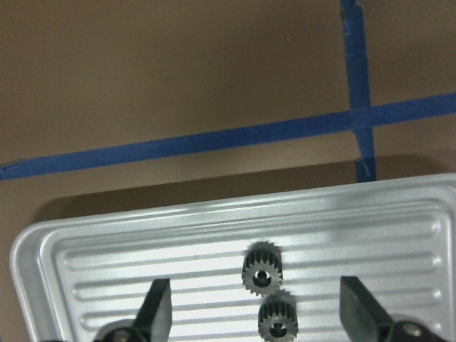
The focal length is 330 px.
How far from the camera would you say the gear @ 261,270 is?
17.3 cm

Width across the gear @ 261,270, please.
2.1 cm

